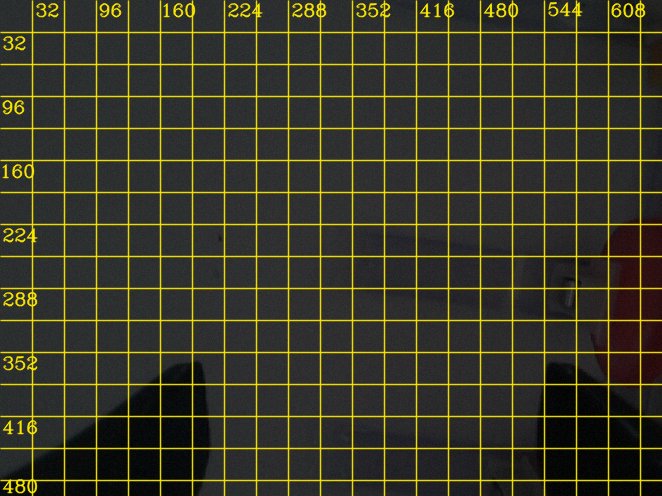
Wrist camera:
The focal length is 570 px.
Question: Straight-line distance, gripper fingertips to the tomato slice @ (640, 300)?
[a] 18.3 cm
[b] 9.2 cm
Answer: a

